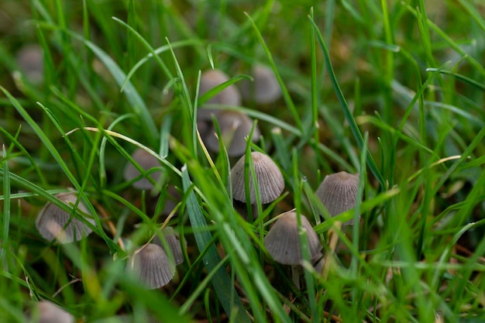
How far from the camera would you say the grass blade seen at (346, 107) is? about 239 millimetres
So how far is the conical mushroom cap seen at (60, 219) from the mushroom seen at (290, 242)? about 74 millimetres
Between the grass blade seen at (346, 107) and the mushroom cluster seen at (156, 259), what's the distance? about 73 millimetres
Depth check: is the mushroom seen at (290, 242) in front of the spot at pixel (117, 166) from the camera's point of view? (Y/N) Y
